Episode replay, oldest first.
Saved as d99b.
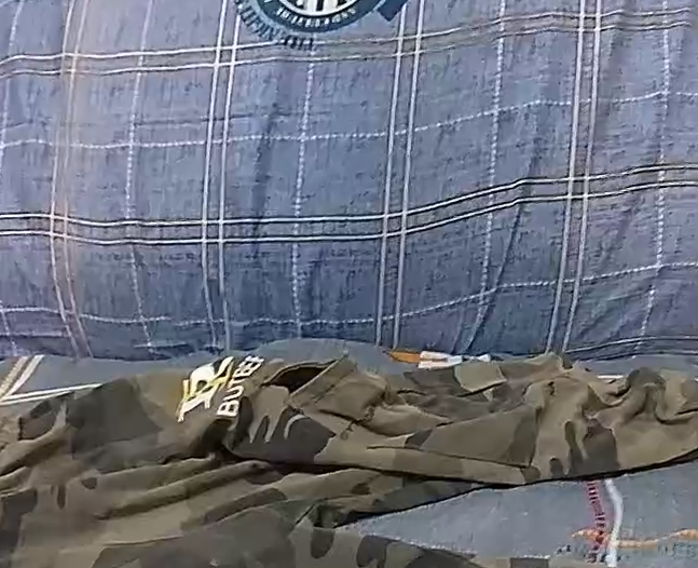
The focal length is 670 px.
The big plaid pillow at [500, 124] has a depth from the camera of 535 mm.
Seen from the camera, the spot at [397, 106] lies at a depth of 543 mm.
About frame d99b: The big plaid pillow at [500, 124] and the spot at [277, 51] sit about 198 mm from each other.
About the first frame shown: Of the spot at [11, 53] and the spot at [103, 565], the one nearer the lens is the spot at [103, 565].
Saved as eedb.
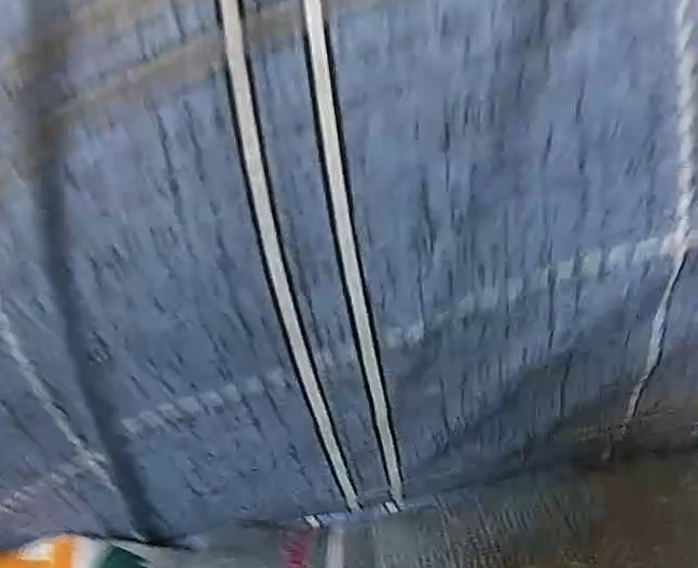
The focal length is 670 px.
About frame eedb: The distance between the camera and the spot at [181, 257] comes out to 147 mm.
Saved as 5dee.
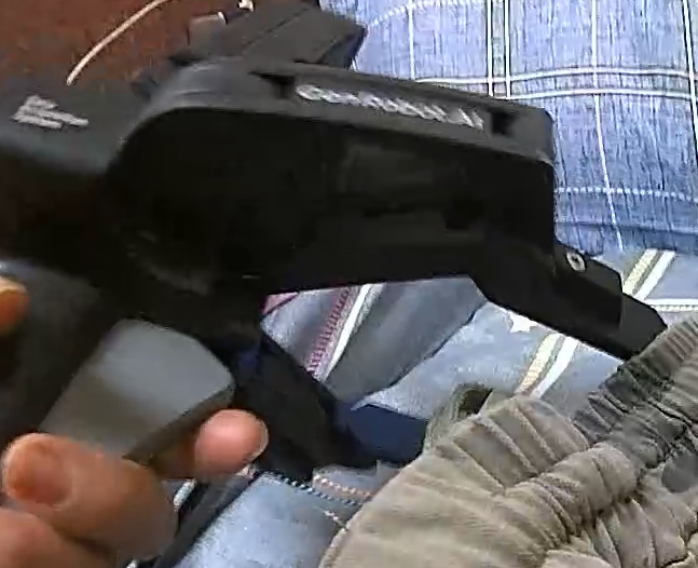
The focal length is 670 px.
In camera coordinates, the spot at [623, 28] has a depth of 419 mm.
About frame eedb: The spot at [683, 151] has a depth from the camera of 133 mm.
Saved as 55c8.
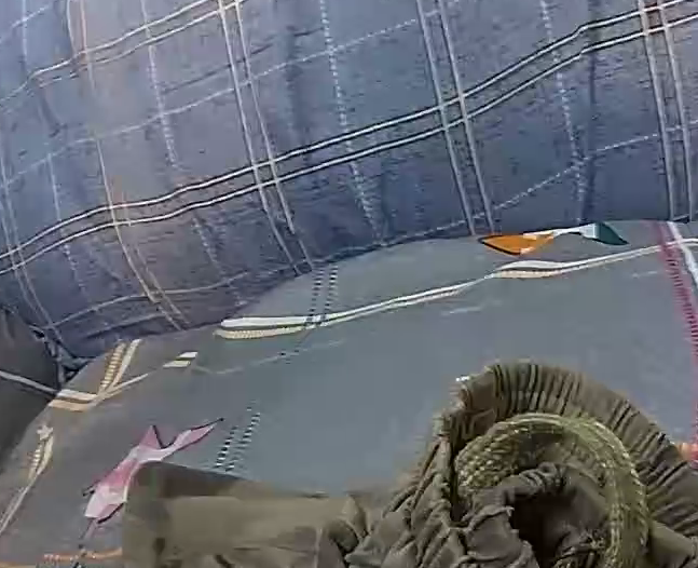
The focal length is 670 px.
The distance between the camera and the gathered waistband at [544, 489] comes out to 126 mm.
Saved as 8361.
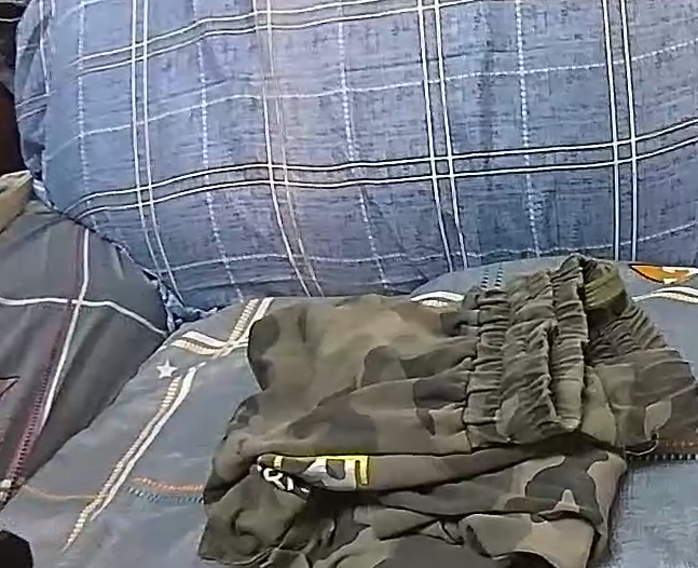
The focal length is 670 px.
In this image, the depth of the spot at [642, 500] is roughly 265 mm.
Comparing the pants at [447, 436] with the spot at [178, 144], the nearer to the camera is the pants at [447, 436].
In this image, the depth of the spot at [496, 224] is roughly 581 mm.
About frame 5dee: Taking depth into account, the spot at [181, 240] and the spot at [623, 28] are 405 mm apart.
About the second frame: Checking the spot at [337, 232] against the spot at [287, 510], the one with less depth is the spot at [337, 232].
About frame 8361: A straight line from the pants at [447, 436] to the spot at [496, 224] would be 345 mm long.
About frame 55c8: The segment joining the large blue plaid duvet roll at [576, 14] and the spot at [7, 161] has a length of 565 mm.
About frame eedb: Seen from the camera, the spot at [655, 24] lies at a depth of 121 mm.
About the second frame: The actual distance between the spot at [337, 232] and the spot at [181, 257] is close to 35 mm.
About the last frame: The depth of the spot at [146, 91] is 671 mm.
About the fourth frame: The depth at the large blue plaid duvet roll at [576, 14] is 453 mm.
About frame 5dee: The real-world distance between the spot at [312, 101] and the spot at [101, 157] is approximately 38 mm.
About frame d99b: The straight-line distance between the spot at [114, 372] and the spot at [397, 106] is 322 mm.
